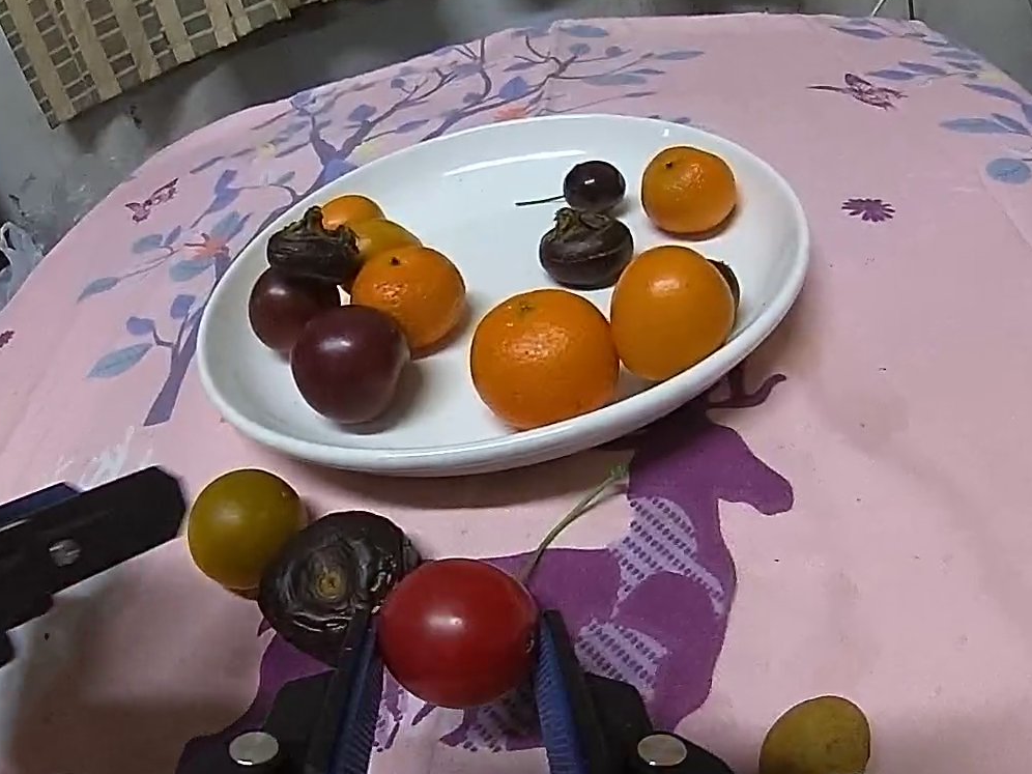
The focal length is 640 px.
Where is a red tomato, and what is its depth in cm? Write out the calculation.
Location: (457, 625)
Endpoints: (377, 633), (535, 633)
Apparent size = 535 - 377 = 158 px
Real size ≈ 3.0 cm
Distance = focal length · real size / apparent size = 640 · 3.0 / 158 = 12.2 cm
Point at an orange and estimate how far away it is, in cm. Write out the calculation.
Location: (544, 354)
Endpoints: (471, 375), (612, 339)
Apparent size = √((612 - 471)² + (375 - 339)²) = 146 px
Real size ≈ 4.3 cm
Distance = focal length · real size / apparent size = 640 · 4.3 / 146 = 18.8 cm
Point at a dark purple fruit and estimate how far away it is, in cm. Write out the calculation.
Location: (353, 349)
Endpoints: (323, 413), (374, 310)
Apparent size = √((374 - 323)² + (413 - 310)²) = 115 px
Real size ≈ 3.9 cm
Distance = focal length · real size / apparent size = 640 · 3.9 / 115 = 21.7 cm
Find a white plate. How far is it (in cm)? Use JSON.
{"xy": [457, 191], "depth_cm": 33.0}
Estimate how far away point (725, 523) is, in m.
0.17
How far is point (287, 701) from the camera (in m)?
0.09
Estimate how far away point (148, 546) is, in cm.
14.0
